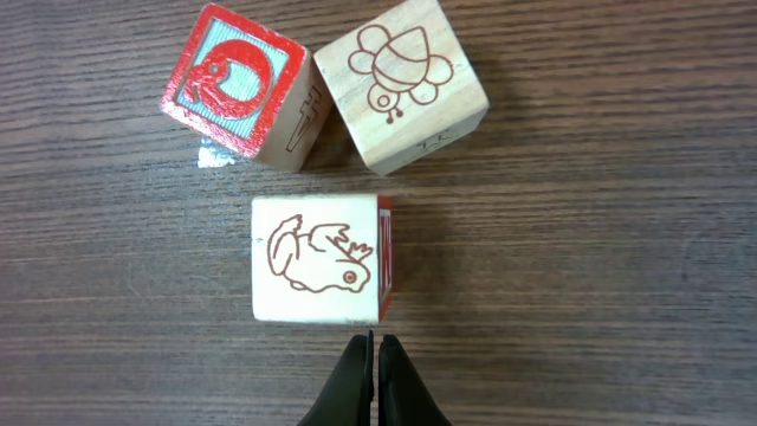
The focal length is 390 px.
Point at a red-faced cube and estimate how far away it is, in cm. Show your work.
Pixel: (245, 94)
Edges: (180, 55), (321, 124)
Size in pixels = sqrt((321 - 180)^2 + (124 - 55)^2) = 157 px
Physical size: about 4.0 cm
Depth = focal length * physical size / size in pixels = 390 * 4.0 / 157 = 9.9 cm
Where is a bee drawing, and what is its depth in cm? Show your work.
Pixel: (411, 71)
Edges: (379, 25), (421, 105)
Size in pixels = sqrt((421 - 379)^2 + (105 - 25)^2) = 90 px
Physical size: about 2.0 cm
Depth = focal length * physical size / size in pixels = 390 * 2.0 / 90 = 8.7 cm
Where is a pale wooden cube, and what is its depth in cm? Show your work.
Pixel: (411, 101)
Edges: (342, 114), (463, 53)
Size in pixels = sqrt((463 - 342)^2 + (114 - 53)^2) = 136 px
Physical size: about 3.0 cm
Depth = focal length * physical size / size in pixels = 390 * 3.0 / 136 = 8.6 cm
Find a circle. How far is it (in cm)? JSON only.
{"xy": [350, 277], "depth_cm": 8.6}
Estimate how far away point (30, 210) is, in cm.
13.6
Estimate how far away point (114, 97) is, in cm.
13.0
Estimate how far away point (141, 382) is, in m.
0.13
